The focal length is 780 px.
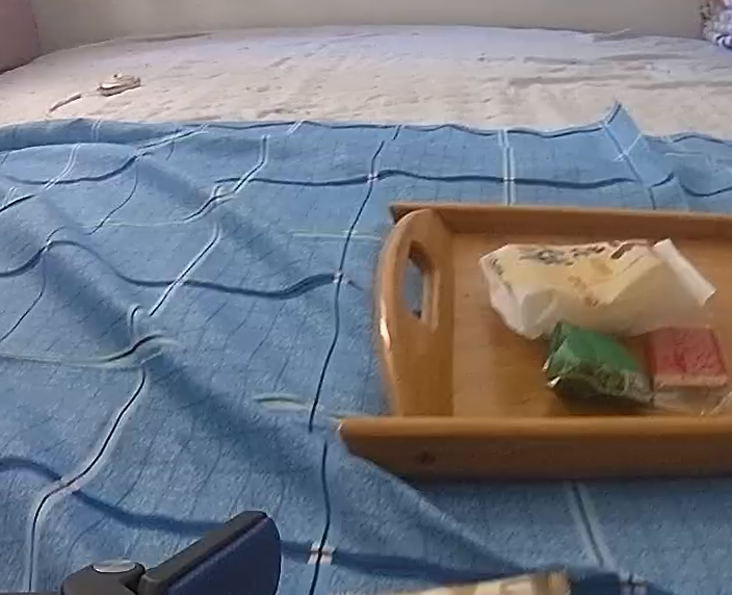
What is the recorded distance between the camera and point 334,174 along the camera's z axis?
632mm

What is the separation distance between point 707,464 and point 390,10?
59.00 inches

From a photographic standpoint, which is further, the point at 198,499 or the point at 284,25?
the point at 284,25

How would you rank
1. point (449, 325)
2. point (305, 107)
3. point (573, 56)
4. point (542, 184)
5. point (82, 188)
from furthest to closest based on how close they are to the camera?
point (573, 56)
point (305, 107)
point (82, 188)
point (542, 184)
point (449, 325)

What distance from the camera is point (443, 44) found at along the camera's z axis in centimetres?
136.1

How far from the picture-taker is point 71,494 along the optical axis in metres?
0.278

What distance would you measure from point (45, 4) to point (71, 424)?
1615mm

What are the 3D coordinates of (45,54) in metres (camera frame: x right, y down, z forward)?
(-0.738, -0.533, 1.579)

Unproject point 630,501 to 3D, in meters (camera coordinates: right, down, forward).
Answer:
(0.100, 0.079, 0.279)

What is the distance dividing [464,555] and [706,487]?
0.354 feet

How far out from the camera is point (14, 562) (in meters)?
0.255

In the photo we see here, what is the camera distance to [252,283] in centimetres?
45.9

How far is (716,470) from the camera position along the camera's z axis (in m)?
0.283

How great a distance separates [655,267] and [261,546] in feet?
0.915

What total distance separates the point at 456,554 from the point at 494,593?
1.11 inches

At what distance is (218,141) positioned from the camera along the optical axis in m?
0.721

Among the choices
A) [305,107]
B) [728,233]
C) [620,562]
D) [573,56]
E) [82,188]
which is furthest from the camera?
[573,56]

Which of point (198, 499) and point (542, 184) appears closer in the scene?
point (198, 499)

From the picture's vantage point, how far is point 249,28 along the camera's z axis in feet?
5.404

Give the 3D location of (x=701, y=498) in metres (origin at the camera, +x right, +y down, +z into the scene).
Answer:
(0.128, 0.079, 0.275)

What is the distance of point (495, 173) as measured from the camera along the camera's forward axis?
0.607 metres

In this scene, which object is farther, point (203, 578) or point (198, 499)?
point (198, 499)

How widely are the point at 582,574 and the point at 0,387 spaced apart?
0.288 m
